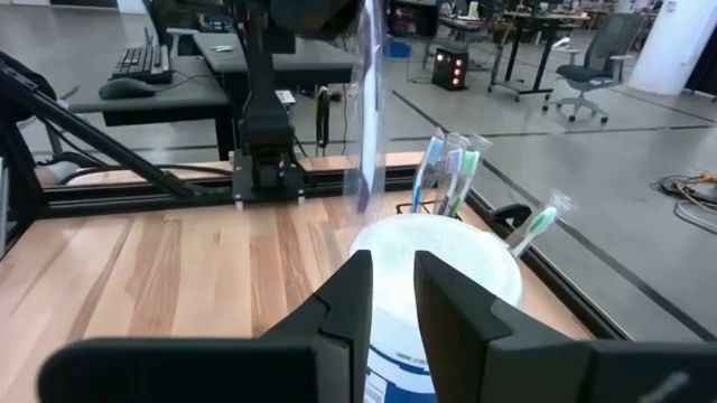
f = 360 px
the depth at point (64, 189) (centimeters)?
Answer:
59.6 cm
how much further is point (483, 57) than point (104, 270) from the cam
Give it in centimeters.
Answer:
502.0 cm
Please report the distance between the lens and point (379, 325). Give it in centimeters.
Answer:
19.1 cm
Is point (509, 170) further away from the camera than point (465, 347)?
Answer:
Yes
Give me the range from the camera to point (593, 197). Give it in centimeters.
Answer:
267.3 cm
